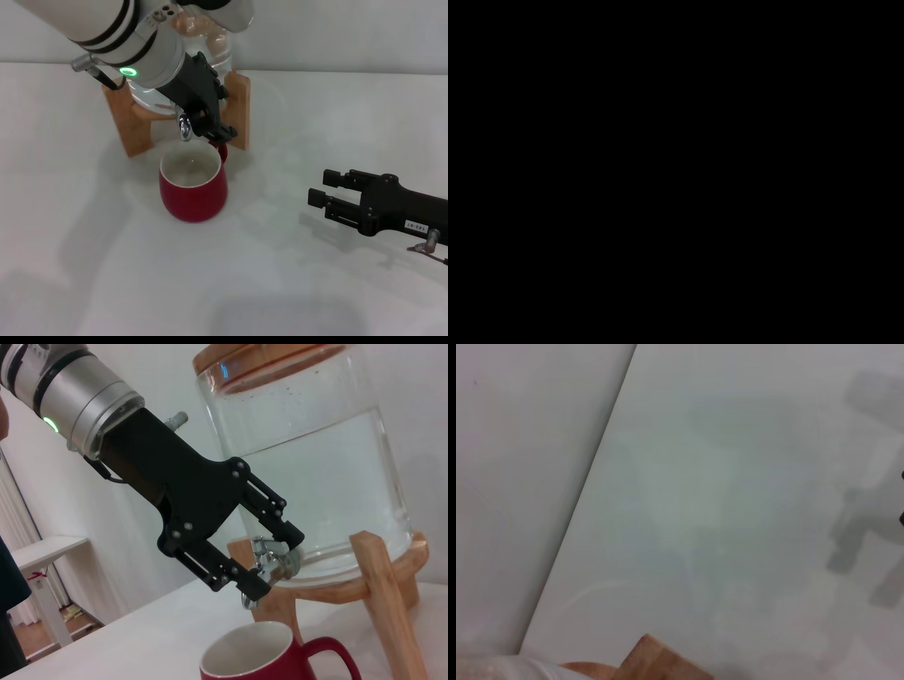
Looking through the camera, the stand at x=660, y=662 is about 22 cm away.
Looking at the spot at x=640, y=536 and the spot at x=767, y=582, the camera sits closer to the spot at x=767, y=582.
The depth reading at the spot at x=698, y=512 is 40 cm.
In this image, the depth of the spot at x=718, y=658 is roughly 34 cm.
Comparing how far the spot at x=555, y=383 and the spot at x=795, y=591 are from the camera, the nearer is the spot at x=795, y=591.
